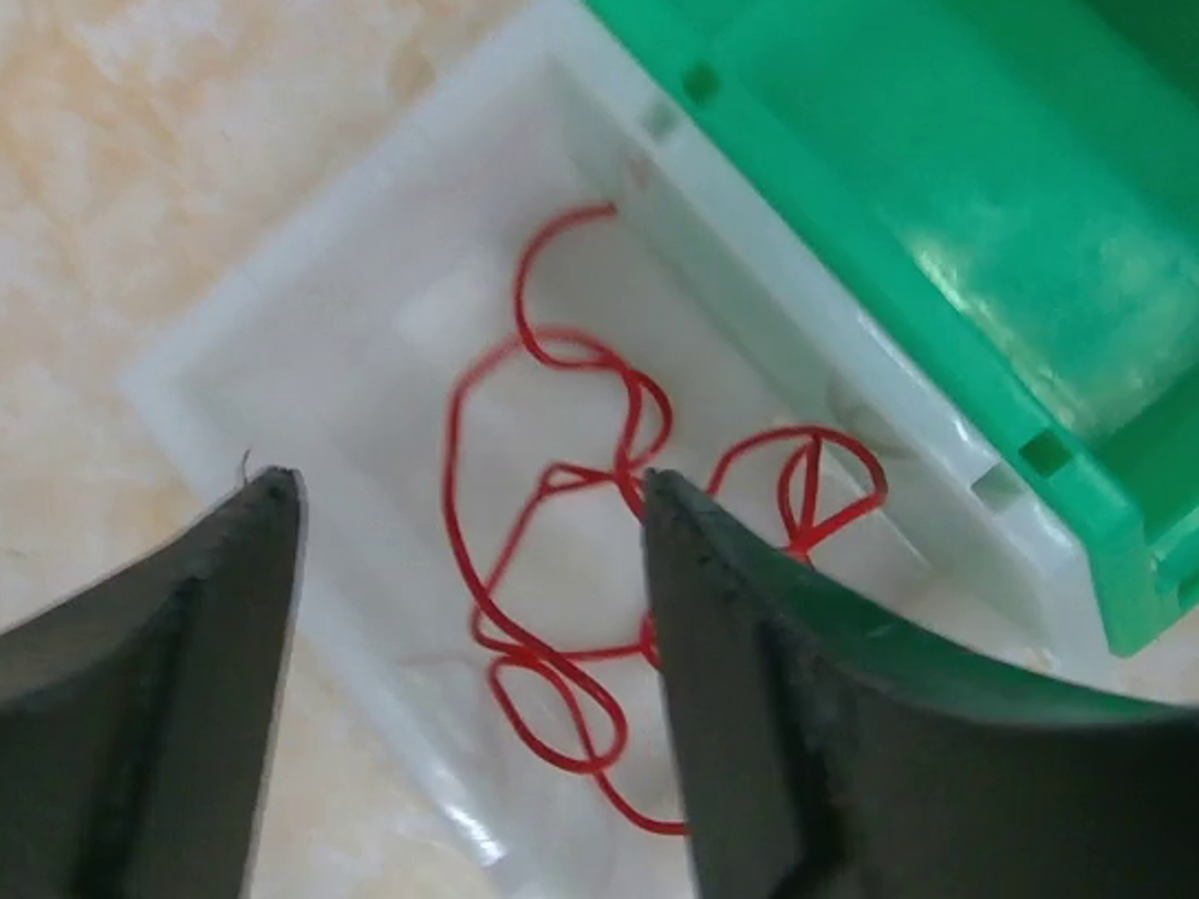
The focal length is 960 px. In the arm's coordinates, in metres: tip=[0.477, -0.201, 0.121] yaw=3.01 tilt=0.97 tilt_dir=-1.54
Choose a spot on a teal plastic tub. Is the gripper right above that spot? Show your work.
Teal plastic tub: at (1021, 49)
Going straight down, the gripper lands at: (562, 477)
Gap right in the image ≈ 0.117 m
Gap up in the image ≈ 0.108 m
Image right, in the arm's axes = (cos(yaw), sin(yaw)) = (cos(3.01), sin(3.01)) = (-0.991, 0.131)
Image up, in the arm's axes = (-sin(yaw), cos(yaw)) = (-0.131, -0.991)
Move = gap right · image right + gap up · image up = 0.117 · (-0.991, 0.131) + 0.108 · (-0.131, -0.991) = (-0.130, -0.092) m
Target = tip + move = (0.477, -0.201) + (-0.130, -0.092) = (0.347, -0.293) m
Length of the move = √((-0.130)² + (-0.092)²) = 0.159 m
Lined up (within 0.02 m)? 0.159 ≥ 0.02, so no
